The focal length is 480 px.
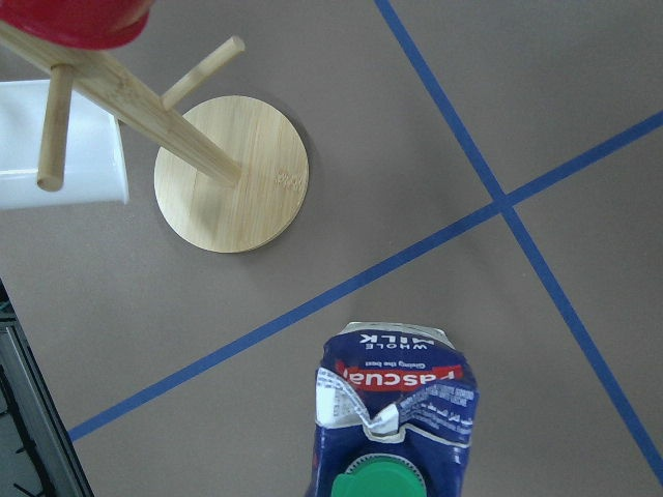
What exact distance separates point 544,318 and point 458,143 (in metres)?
0.148

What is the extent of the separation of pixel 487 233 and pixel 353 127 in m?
0.134

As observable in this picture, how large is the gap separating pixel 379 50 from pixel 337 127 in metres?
0.072

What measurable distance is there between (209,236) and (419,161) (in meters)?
0.176

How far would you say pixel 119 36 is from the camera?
154 millimetres

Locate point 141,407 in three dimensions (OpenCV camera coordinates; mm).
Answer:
(-154, 126, 390)

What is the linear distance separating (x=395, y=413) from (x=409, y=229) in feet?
0.730

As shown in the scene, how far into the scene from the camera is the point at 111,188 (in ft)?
0.869

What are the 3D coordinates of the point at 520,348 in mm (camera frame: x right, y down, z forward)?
(140, 72, 357)

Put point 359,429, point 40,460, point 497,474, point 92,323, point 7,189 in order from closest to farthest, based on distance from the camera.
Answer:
point 359,429, point 7,189, point 497,474, point 92,323, point 40,460

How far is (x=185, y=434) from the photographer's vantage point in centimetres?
38.3

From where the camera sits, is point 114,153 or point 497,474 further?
point 497,474

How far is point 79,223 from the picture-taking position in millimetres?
411

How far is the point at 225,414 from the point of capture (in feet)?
1.248

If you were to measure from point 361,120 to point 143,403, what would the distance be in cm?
28.8

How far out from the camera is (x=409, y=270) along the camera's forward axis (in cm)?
37.2

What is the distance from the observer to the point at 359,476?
0.173m

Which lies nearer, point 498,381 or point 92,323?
point 498,381

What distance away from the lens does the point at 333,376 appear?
172mm

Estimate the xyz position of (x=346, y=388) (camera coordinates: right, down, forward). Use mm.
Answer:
(5, 49, 171)

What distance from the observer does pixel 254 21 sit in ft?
1.337

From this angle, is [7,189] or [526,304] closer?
[7,189]

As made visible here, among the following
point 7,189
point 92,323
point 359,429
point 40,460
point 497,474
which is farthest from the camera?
point 40,460
